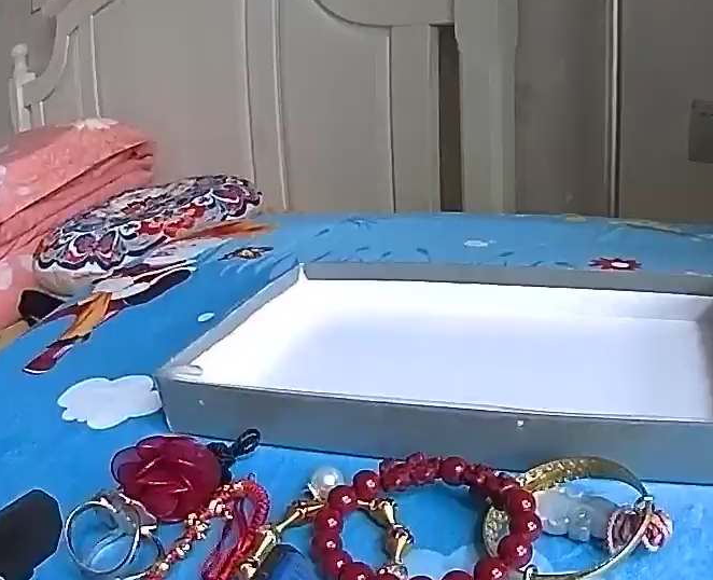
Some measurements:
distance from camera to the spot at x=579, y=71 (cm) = 89.6
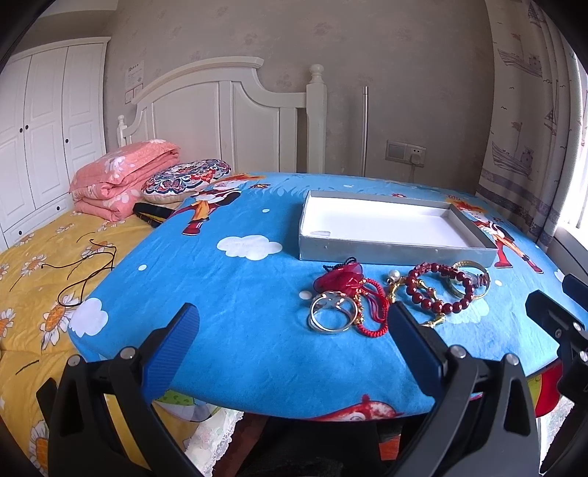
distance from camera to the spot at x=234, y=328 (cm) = 18.2
